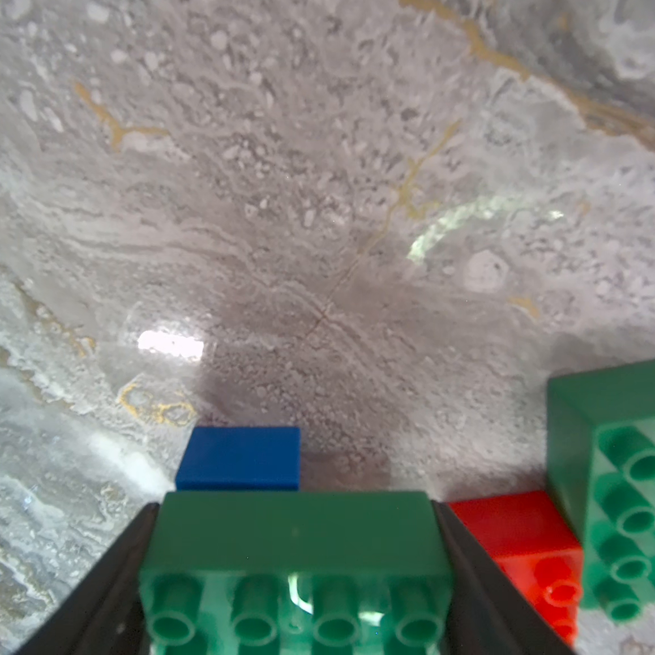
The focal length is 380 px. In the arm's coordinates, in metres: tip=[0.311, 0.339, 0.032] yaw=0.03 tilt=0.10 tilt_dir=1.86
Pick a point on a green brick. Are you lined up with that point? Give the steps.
Green brick: pixel (292, 555)
Going straight down, the gripper lands at: (293, 526)
Gap right in the image ≈ 0.000 m
Gap up in the image ≈ 0.010 m (measured parallel to the ground, though from here the point appears below the landing spot)
Image right, in the arm's axes = (cos(yaw), sin(yaw)) = (cos(0.03), sin(0.03)) = (1.000, 0.030)
Image up, in the arm's axes = (-sin(yaw), cos(yaw)) = (-0.030, 1.000)
Move = gap right * image right + gap up * image up = 0.000 * (1.000, 0.030) + 0.010 * (-0.030, 1.000) = (0.000, 0.010) m
Goal = tip + move = (0.311, 0.339) + (0.000, 0.010) = (0.311, 0.349) m
Distance to move = sqrt(0.000^2 + 0.010^2) = 0.010 m
Lined up (within 0.02 m)? 0.010 < 0.02, so yes
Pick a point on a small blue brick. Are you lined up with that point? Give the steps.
Small blue brick: pixel (237, 458)
Going straight down, the gripper lands at: (293, 526)
Gap right in the image ≈ -0.016 m
Gap up in the image ≈ 0.010 m
Image right, in the arm's axes = (cos(yaw), sin(yaw)) = (cos(0.03), sin(0.03)) = (1.000, 0.030)
Image up, in the arm's axes = (-sin(yaw), cos(yaw)) = (-0.030, 1.000)
Move = gap right * image right + gap up * image up = -0.016 * (1.000, 0.030) + 0.010 * (-0.030, 1.000) = (-0.016, 0.010) m
Goal = tip + move = (0.311, 0.339) + (-0.016, 0.010) = (0.295, 0.349) m
Distance to move = sqrt((-0.016)^2 + 0.010^2) = 0.019 m
Lined up (within 0.02 m)? 0.019 < 0.02, so yes
